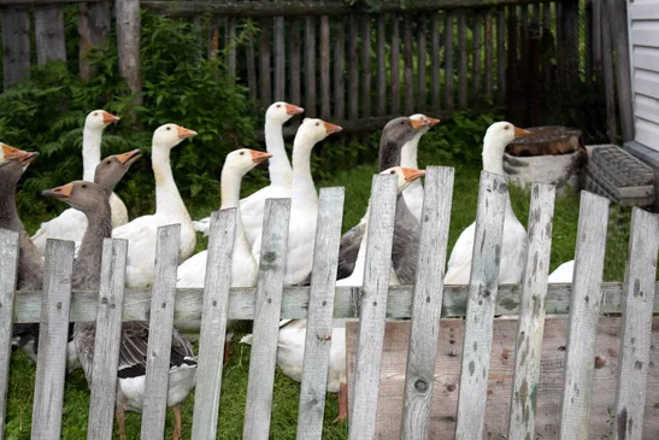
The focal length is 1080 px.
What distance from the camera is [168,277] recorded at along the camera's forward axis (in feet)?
13.7

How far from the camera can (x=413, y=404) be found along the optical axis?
4354 millimetres

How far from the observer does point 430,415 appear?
452 cm

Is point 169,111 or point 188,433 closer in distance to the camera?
point 188,433

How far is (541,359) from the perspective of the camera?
464 centimetres

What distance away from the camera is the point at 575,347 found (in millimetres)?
4380

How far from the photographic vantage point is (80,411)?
20.3 feet

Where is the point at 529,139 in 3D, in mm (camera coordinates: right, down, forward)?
(2072, -836, 11201)

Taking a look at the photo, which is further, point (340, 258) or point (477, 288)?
point (340, 258)

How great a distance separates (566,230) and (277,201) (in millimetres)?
5860

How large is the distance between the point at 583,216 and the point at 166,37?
7.27 metres

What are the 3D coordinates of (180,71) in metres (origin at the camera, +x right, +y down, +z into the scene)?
(-1.51, -1.50, 10.88)

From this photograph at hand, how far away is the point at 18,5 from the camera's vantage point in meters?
10.1

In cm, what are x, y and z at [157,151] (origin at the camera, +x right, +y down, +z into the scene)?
(-134, -53, 837)

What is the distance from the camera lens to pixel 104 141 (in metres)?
10.0

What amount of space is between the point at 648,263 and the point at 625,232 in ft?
17.4

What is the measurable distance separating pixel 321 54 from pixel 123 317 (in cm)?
832

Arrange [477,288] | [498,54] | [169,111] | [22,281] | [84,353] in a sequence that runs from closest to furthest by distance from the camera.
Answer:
[477,288] < [84,353] < [22,281] < [169,111] < [498,54]

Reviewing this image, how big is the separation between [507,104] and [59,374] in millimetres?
9962

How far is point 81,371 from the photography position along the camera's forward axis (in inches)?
270

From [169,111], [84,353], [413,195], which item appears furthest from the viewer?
[169,111]

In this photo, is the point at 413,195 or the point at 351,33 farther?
the point at 351,33

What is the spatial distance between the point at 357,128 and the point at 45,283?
8665mm
